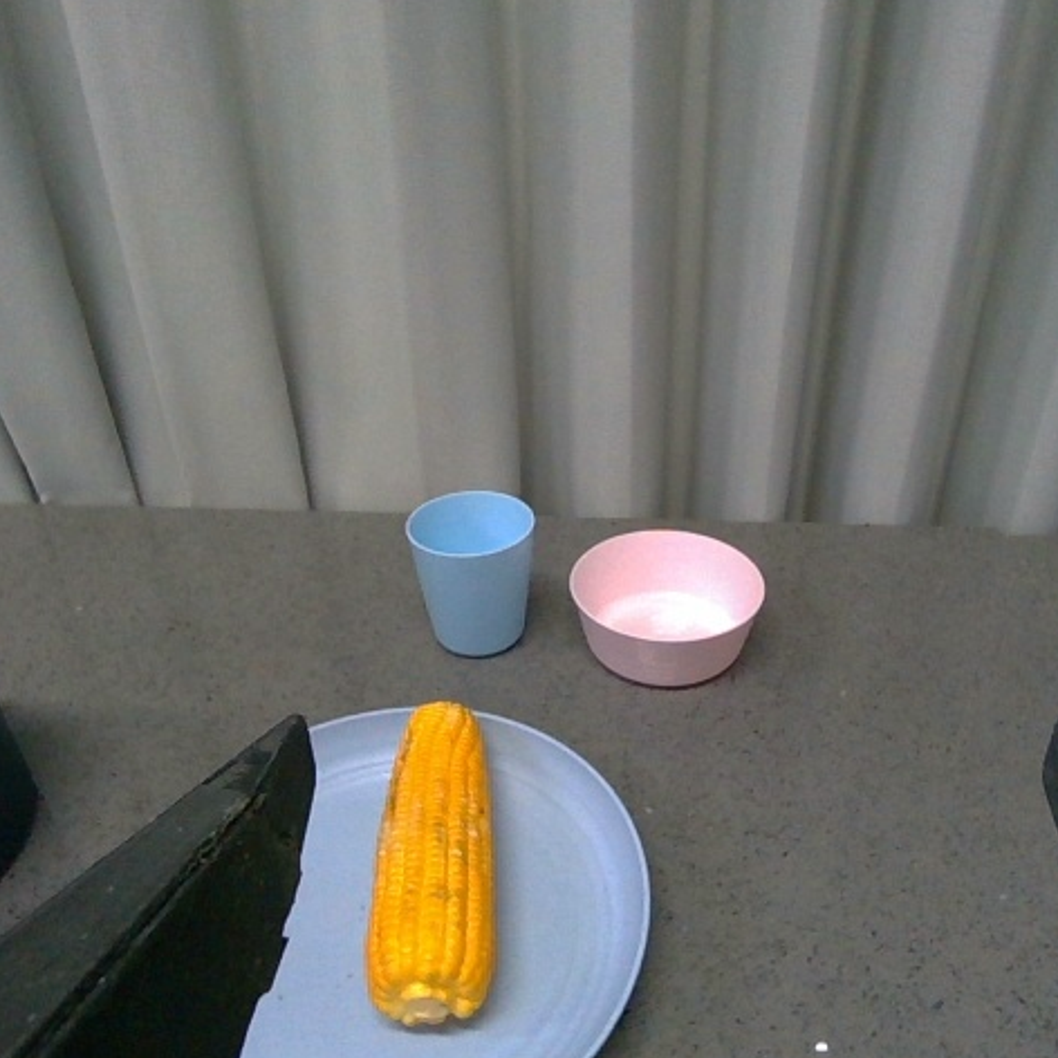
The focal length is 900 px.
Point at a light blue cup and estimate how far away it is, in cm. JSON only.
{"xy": [465, 599], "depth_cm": 53.2}
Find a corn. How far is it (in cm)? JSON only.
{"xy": [431, 951], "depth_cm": 33.2}
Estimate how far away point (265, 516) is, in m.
0.717
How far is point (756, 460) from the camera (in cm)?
70.0
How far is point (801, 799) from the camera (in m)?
0.458
